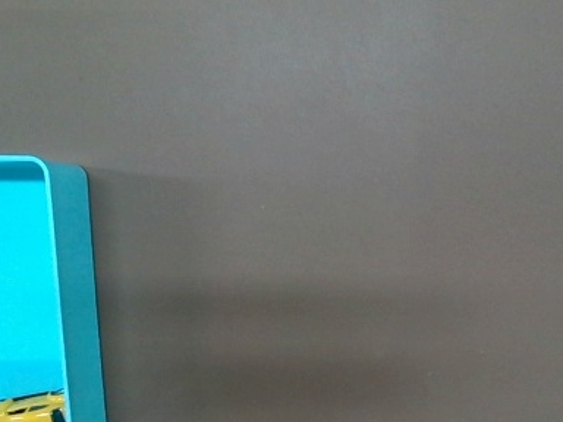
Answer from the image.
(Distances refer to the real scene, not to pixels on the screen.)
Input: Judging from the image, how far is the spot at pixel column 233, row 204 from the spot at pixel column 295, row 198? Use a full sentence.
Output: From the spot at pixel column 233, row 204 to the spot at pixel column 295, row 198 it is 6cm.
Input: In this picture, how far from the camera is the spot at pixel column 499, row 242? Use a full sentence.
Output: Measured from the camera, the spot at pixel column 499, row 242 is 55cm away.
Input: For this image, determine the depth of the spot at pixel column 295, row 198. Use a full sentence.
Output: The camera's distance to the spot at pixel column 295, row 198 comes out to 55cm.
